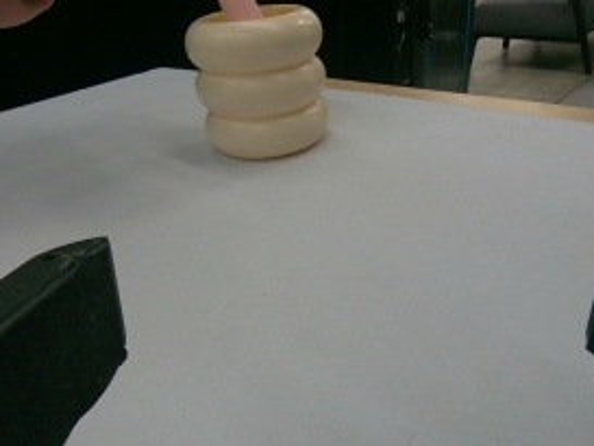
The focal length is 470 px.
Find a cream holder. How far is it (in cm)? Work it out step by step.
Location: (253, 55)
Edge pixels: (199, 92), (324, 73)
Size in pixels = √((324 − 199)² + (92 − 73)²) = 126 px
Physical size ≈ 9.5 cm
Depth = focal length × physical size / size in pixels = 470 × 9.5 / 126 = 35.4 cm
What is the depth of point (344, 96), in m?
0.501
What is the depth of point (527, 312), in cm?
20.4
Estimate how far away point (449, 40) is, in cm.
177.7
